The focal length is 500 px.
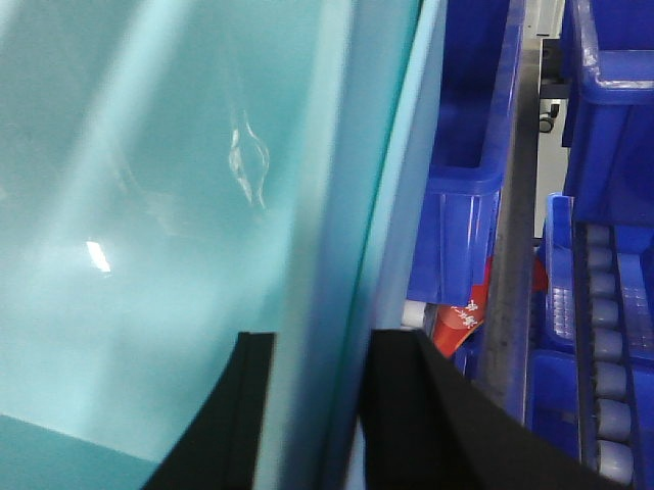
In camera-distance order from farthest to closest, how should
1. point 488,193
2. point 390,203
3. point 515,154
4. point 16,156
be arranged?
point 515,154
point 488,193
point 16,156
point 390,203

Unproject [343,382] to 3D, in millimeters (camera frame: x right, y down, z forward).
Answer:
(3, 29, 94)

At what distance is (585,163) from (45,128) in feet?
1.487

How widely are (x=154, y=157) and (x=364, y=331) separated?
150 mm

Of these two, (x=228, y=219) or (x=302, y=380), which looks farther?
(x=228, y=219)

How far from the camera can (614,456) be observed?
368 millimetres

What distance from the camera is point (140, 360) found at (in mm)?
212

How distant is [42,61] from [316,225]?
18.2cm

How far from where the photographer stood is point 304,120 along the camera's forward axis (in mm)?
221

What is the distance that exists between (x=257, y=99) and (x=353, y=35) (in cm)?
13.9

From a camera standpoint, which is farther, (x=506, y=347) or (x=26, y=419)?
(x=506, y=347)

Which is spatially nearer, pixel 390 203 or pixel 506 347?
pixel 390 203

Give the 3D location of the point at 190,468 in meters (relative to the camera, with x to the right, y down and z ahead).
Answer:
(-0.018, 0.032, 0.068)

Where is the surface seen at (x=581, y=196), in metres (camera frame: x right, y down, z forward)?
(0.261, -0.033, 0.521)

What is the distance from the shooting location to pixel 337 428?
0.305ft

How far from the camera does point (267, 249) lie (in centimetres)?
21.5

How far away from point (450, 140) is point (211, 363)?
0.520 meters

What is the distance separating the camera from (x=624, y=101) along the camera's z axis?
41.8cm

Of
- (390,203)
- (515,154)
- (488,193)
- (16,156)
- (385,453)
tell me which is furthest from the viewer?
(515,154)

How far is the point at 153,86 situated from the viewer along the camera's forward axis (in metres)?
0.216

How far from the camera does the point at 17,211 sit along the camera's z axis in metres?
0.216

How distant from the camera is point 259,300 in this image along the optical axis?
0.216m

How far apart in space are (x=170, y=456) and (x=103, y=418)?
0.165m
